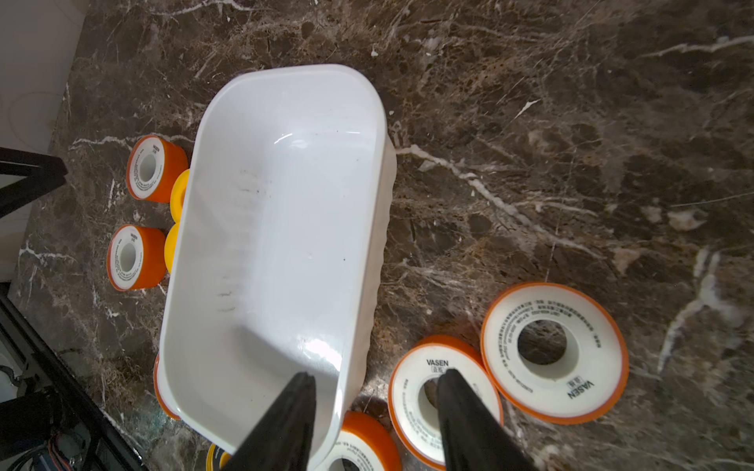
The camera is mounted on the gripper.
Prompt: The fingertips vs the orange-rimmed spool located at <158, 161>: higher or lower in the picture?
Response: lower

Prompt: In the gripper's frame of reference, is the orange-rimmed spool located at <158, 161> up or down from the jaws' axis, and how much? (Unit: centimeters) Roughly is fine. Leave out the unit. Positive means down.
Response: -2

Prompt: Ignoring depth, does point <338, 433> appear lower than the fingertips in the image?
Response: yes

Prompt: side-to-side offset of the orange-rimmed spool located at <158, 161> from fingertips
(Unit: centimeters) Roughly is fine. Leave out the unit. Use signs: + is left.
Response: 25

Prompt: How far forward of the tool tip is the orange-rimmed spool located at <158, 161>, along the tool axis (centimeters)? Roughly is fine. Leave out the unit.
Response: 24

